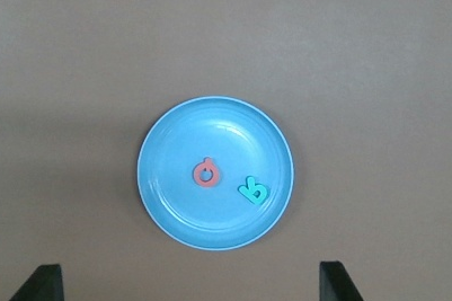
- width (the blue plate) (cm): 19.8
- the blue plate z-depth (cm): 56.6
